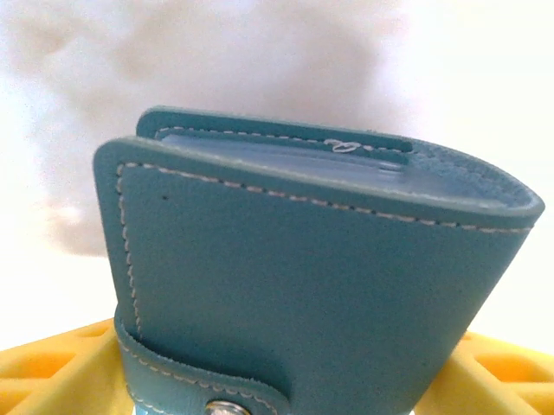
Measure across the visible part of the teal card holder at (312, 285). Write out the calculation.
Actual size: about 6.1 cm
Opposite edges: (110, 261), (511, 261)
Size in pixels = 511 - 110 = 401 px
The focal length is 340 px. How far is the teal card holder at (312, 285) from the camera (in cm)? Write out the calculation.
Depth = focal length * actual size / size in pixels = 340 * 6.1 / 401 = 5.2 cm
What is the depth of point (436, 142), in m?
0.09
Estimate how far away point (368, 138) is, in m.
0.07
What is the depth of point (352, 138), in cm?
6.9
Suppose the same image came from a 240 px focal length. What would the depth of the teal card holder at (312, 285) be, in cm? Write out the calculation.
Depth = focal length * actual size / size in pixels = 240 * 6.1 / 401 = 3.7 cm
